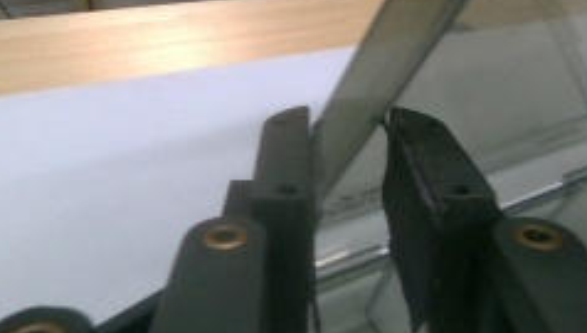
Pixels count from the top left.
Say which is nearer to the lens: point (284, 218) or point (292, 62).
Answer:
point (284, 218)
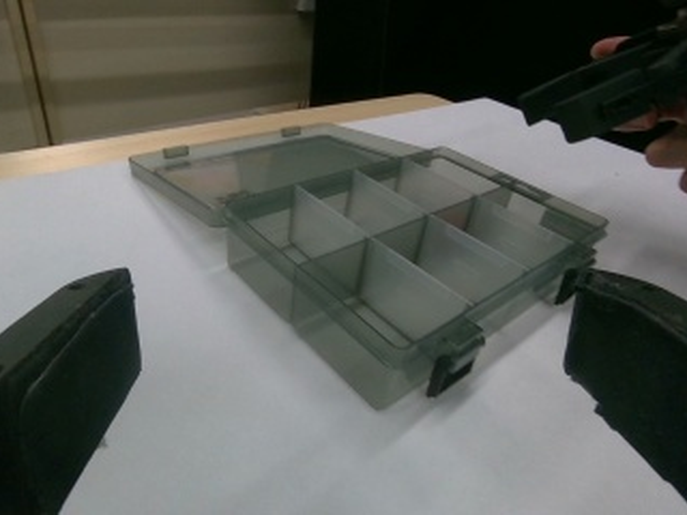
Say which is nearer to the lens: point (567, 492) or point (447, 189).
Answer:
point (567, 492)
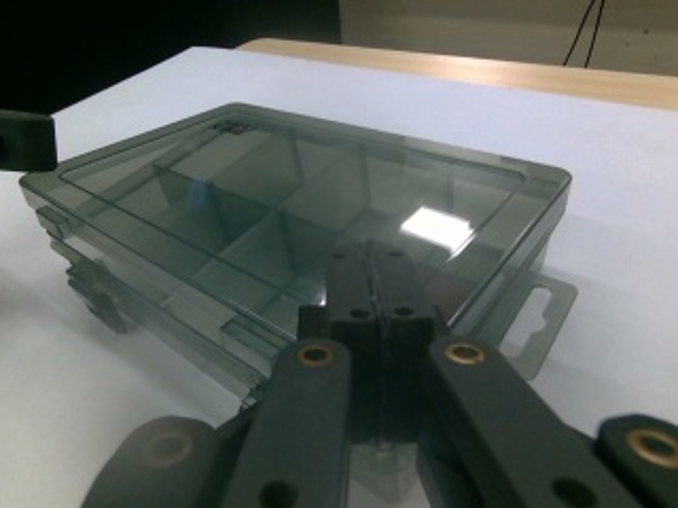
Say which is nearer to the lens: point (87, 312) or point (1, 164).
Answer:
point (1, 164)
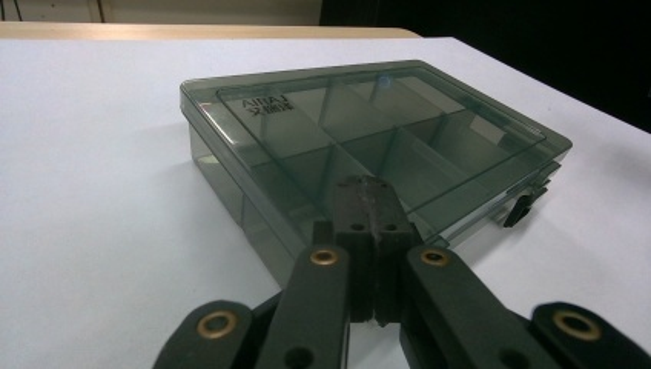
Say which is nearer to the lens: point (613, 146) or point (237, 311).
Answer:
point (237, 311)
